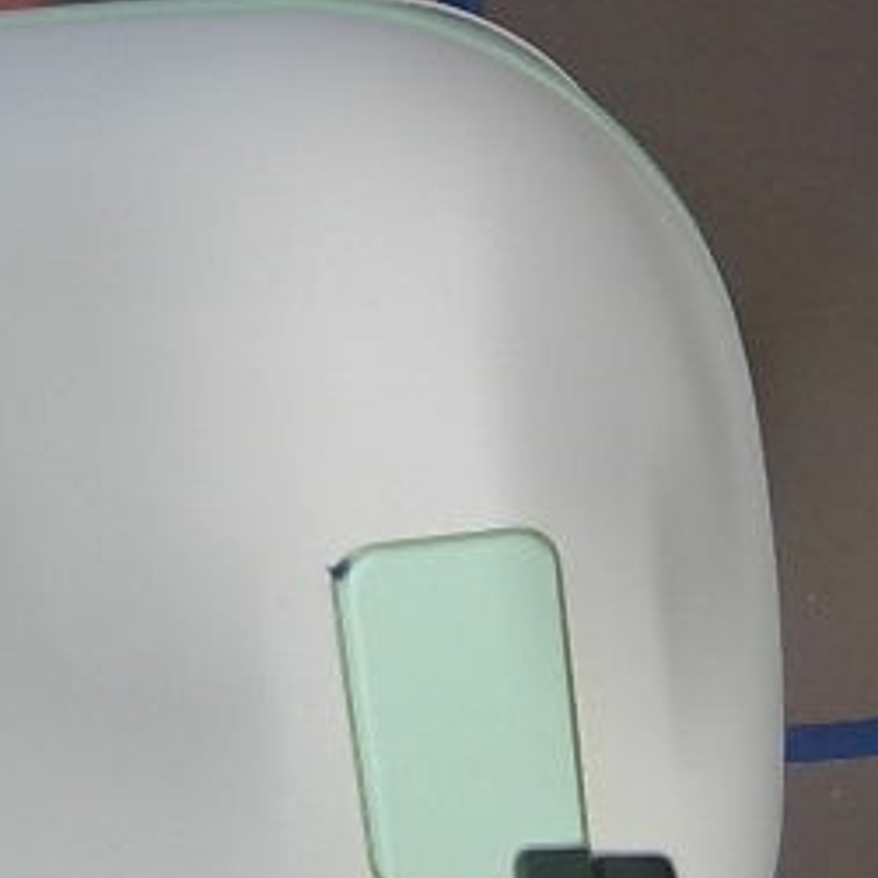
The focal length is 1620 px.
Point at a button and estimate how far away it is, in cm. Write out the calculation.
Location: (452, 620)
Endpoints: (354, 728), (573, 703)
Size in the image = sqrt((573 - 354)**2 + (728 - 703)**2) = 220 px
Real size ~ 2.5 cm
Distance = focal length * real size / size in the image = 1620 * 2.5 / 220 = 18.4 cm
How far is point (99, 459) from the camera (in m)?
0.178
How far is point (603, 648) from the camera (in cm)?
18.5
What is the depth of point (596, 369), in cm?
18.2
